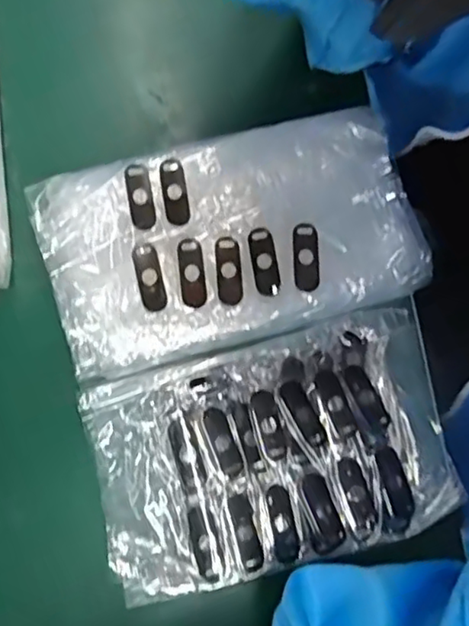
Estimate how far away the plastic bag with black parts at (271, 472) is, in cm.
34.9
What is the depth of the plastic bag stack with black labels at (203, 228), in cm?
36.4
